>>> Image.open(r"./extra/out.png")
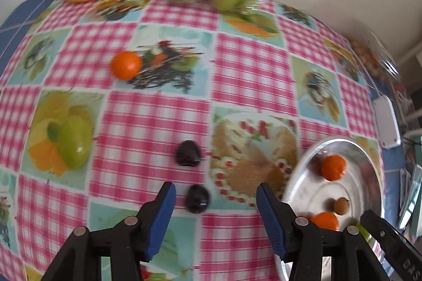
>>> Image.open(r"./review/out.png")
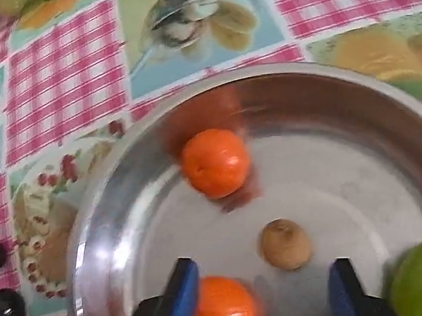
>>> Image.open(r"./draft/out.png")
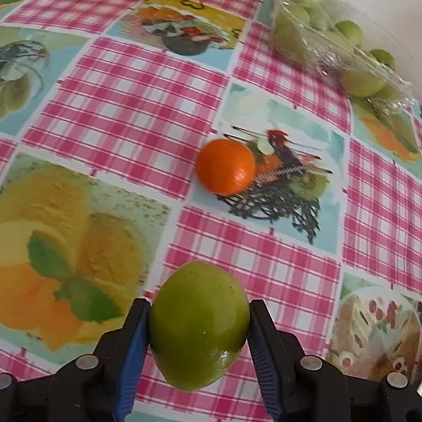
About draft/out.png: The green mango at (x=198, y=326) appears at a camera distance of 4 inches.
